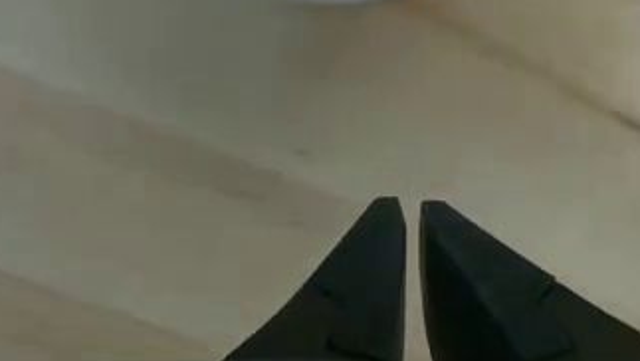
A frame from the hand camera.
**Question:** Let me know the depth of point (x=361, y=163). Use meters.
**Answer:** About 0.137 m.

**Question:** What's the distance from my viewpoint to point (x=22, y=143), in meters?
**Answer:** About 0.139 m.

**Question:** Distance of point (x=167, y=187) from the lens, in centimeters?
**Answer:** About 14.1 cm.

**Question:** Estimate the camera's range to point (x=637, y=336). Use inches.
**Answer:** About 2.5 in.

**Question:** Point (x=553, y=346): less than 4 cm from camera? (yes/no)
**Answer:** No.

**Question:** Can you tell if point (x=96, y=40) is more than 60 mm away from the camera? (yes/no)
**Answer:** Yes.

